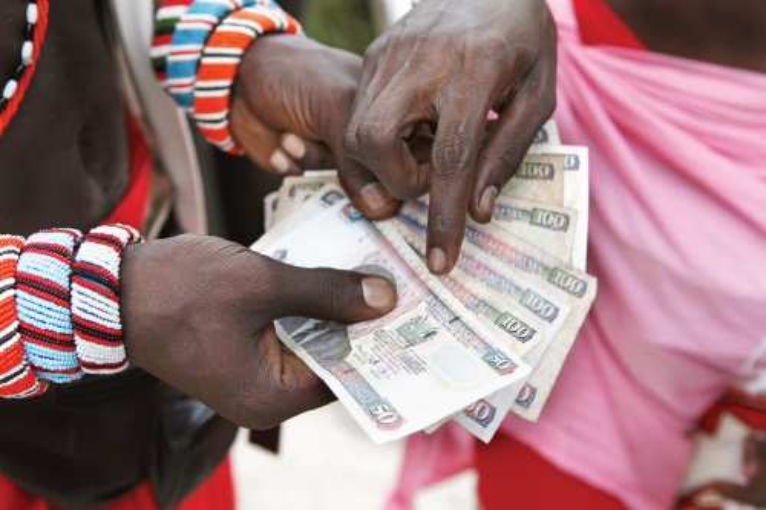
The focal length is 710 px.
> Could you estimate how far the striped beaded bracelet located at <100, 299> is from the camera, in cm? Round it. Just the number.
32
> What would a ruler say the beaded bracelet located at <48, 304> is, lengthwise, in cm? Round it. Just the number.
7
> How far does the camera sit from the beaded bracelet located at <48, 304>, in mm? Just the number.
312
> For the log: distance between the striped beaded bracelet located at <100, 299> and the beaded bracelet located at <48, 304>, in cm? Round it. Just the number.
2
